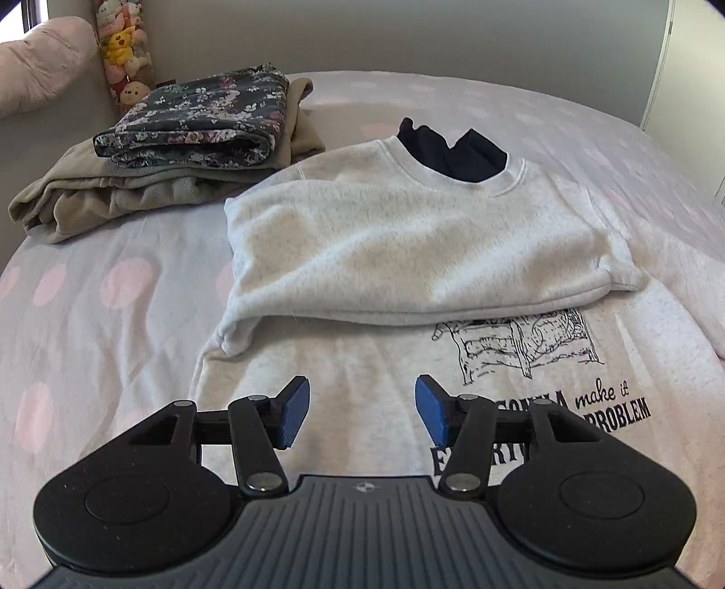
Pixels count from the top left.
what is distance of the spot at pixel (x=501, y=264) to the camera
26.5 cm

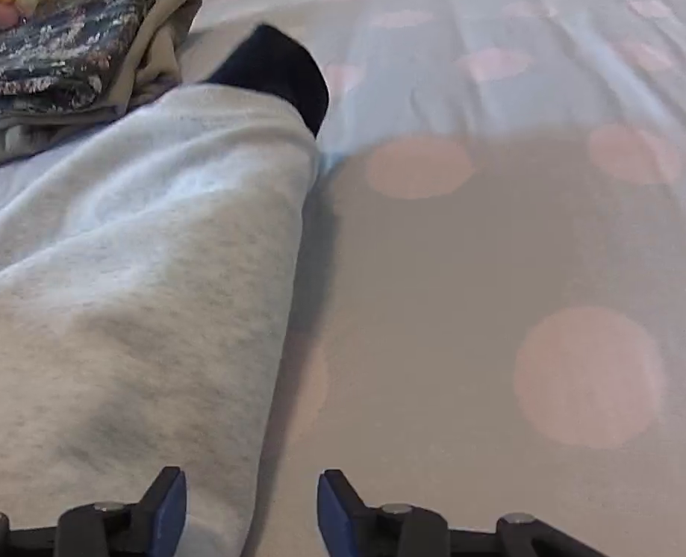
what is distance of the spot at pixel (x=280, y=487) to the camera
20.6 cm

